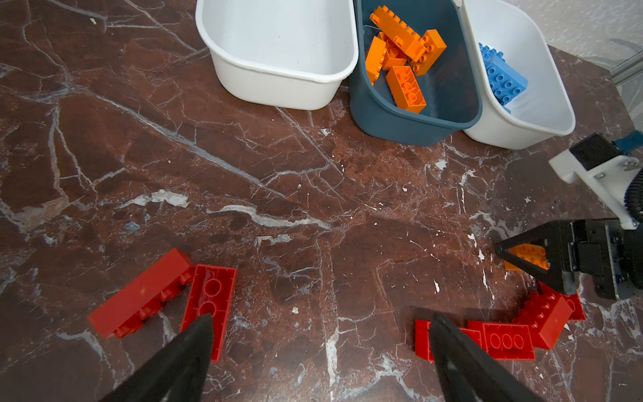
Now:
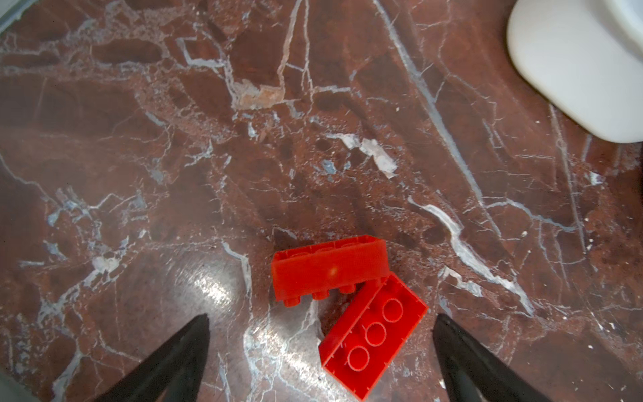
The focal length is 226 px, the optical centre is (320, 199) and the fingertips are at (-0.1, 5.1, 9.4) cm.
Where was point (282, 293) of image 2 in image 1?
[107, 331]
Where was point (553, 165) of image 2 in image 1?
[296, 138]
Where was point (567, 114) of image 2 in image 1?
[287, 107]
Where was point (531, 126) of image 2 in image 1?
[270, 124]
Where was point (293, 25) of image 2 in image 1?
[54, 150]
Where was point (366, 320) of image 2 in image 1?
[197, 307]
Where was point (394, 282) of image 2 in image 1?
[204, 269]
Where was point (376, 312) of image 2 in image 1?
[203, 296]
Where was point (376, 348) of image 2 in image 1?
[213, 319]
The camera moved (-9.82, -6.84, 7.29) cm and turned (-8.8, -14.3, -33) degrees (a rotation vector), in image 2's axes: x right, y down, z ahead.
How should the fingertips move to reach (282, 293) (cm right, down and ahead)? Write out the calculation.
Same point in image 1: (107, 331)
Lens distortion: small
With the camera's turn undone = (107, 331) rotated by (8.8, 14.3, 33) degrees = (178, 179)
Disparity in y = 179 - 293 = -114 px
Pixels from centre = 179 - 199 = -20 px
Depth = (focal length × move down - pixels from centre × move ahead) / disparity = (226 × (-6.84) - (-20) × 7.29) / (-114) = (-1545.84 - (-145.8)) / (-114) = -1400.04 / (-114) = 12.3 cm
Right of the camera ≈ -2.1 cm
Down from the camera ≈ 4.8 cm
From the fingertips = (right, down, depth) - fingertips = (-2.1, 4.8, 12.3) - (-0.1, 5.1, 9.4) = (-2.0, -0.3, 2.9) cm
Is that point where the fingertips would close? no
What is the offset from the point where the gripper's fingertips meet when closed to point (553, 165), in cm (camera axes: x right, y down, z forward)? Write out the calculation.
Same point in image 1: (296, 138)
Lens distortion: small
With the camera's turn undone = (296, 138) rotated by (8.8, 14.3, 33) degrees = (401, 112)
Disparity in x = 401 - 553 = -152 px
Pixels from centre = 401 - 320 = 81 px
Depth = (focal length × move right - pixels from centre × move ahead) / disparity = (226 × (-9.82) - 81 × 7.29) / (-152) = (-2219.32 - 590.49) / (-152) = -2809.81 / (-152) = 18.5 cm
Right of the camera ≈ 19.2 cm
Down from the camera ≈ -2.6 cm
From the fingertips = (right, down, depth) - fingertips = (19.2, -2.6, 18.5) - (-0.1, 5.1, 9.4) = (19.3, -7.7, 9.1) cm
Is that point where the fingertips would close? no
